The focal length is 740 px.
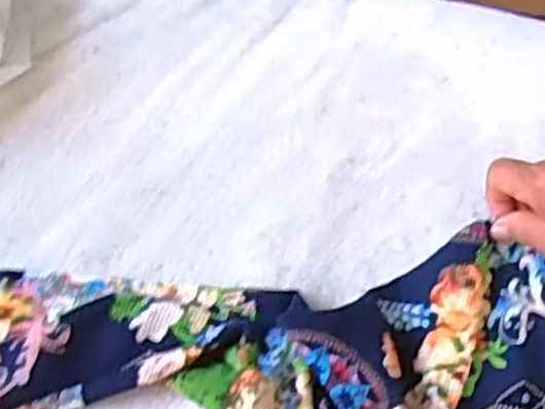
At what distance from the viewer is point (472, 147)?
53.3 cm

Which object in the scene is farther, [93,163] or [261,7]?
[261,7]

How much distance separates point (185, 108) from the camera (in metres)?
0.581

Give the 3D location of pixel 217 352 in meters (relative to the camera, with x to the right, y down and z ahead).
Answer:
(-0.031, 0.089, 0.467)

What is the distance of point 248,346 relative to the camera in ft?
1.484

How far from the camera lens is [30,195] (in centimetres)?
55.5

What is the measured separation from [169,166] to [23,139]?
10.9 centimetres

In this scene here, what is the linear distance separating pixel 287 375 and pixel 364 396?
0.052 meters

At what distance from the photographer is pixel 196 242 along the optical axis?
52.3cm

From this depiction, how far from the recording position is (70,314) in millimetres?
480

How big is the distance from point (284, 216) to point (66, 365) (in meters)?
0.163

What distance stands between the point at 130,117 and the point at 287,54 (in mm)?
130

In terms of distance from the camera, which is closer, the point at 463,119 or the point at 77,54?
the point at 463,119

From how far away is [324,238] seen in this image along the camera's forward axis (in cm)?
51.2

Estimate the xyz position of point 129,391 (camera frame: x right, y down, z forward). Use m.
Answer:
(-0.083, 0.111, 0.473)

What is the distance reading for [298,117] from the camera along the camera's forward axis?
22.33 inches

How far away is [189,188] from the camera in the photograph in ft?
1.796

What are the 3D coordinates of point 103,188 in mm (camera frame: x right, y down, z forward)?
(-117, -12, 554)

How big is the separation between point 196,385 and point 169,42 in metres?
0.283

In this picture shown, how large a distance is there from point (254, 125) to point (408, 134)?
116mm
